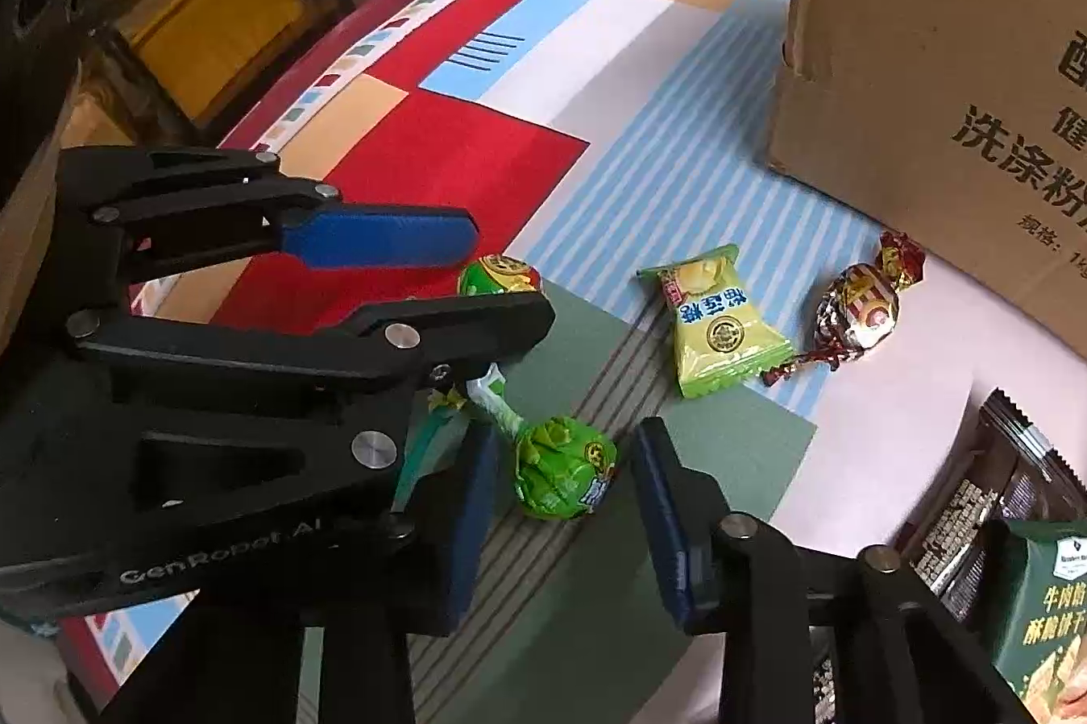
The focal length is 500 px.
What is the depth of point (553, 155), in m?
0.18
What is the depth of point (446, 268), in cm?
16.2
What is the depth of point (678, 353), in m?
0.12
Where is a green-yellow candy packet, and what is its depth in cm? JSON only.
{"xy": [725, 341], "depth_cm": 12.1}
